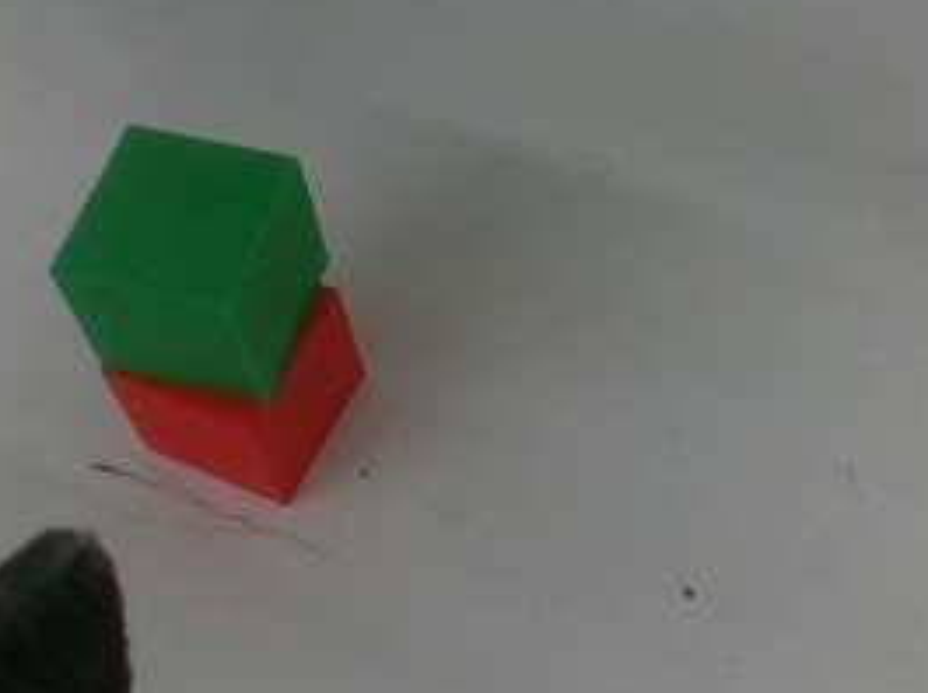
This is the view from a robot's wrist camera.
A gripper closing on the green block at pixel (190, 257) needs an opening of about 7 centimeters.
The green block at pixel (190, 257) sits 41 centimeters from the camera.
